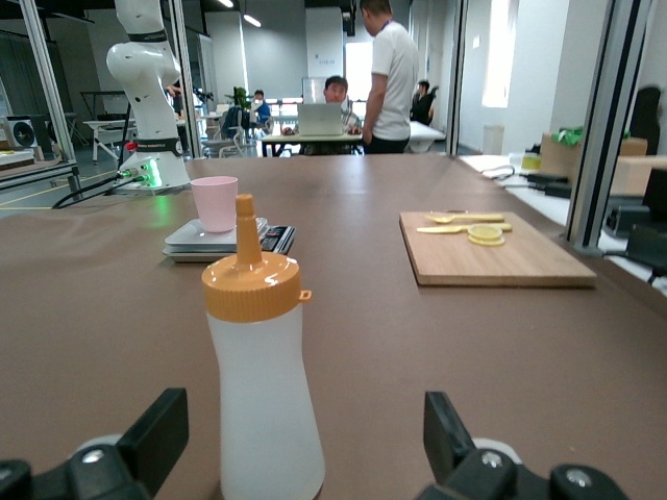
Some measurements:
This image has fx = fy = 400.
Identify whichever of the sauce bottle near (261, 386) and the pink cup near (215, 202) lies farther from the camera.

the pink cup

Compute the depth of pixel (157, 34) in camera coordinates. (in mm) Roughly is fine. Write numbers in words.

one thousand one hundred fourteen millimetres

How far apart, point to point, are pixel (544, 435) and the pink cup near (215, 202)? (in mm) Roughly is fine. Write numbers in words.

five hundred forty-one millimetres

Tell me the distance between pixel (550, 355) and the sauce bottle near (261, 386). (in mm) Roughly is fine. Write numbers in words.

three hundred fourteen millimetres

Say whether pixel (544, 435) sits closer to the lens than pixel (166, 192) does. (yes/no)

yes

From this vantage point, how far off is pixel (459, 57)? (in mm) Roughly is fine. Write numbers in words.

one thousand six hundred forty-four millimetres

